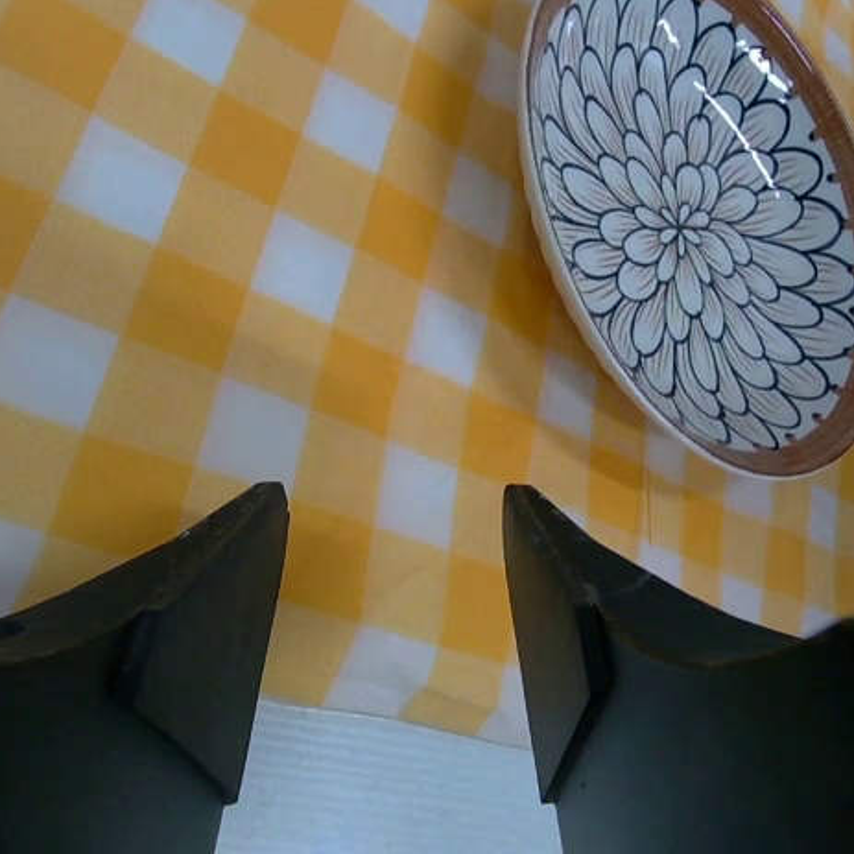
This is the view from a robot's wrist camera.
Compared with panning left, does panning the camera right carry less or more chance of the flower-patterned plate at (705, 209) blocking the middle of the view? more
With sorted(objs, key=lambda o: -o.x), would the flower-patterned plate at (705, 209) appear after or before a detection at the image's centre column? before
